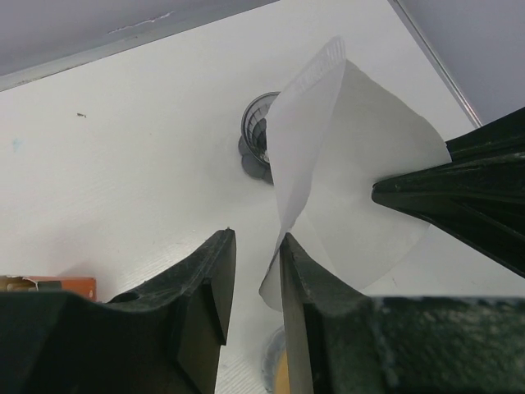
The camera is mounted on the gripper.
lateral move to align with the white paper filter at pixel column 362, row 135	right by 4.4 centimeters
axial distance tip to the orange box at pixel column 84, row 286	6.2 centimeters
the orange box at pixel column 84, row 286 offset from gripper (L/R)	left by 19.6 centimeters
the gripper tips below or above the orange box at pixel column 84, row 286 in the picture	above
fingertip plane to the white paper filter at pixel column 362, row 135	2.4 centimeters
